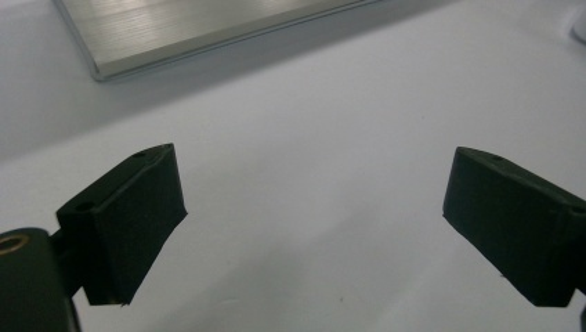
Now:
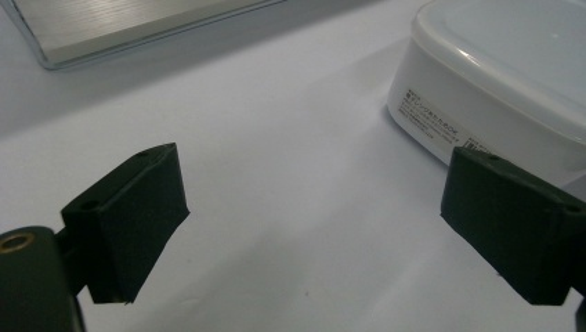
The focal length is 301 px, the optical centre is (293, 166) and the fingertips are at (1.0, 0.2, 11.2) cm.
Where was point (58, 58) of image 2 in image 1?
[109, 71]
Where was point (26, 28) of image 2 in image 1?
[83, 44]
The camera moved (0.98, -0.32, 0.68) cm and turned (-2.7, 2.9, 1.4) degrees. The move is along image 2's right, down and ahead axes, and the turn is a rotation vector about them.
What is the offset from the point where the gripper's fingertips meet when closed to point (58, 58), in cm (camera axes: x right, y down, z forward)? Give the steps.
Match in image 1: (109, 71)
Lens distortion: small
With the camera's turn undone = (109, 71) rotated by (2.7, -2.9, -1.4) degrees = (82, 57)
Disparity in x = 82 − 58 = 24 px
Pixels from centre = 82 − 293 = -211 px
Depth = (focal length × move right − pixels from centre × move ahead) / disparity = (301 × 0.98 − (-211) × 0.68) / 24 = (294.98 − (-143.48)) / 24 = 438.46 / 24 = 18.3 cm
Right of the camera = (x − centre x) × depth / focal length = (58 − 293) × 18.3 / 301 = -14.3 cm
Down from the camera = (y − centre y) × depth / focal length = (58 − 166) × 18.3 / 301 = -6.6 cm
From the fingertips = (right, down, depth) − fingertips = (-14.3, -6.6, 18.3) − (1.0, 0.2, 11.2) = (-15.3, -6.8, 7.1) cm
Between the fingers? no
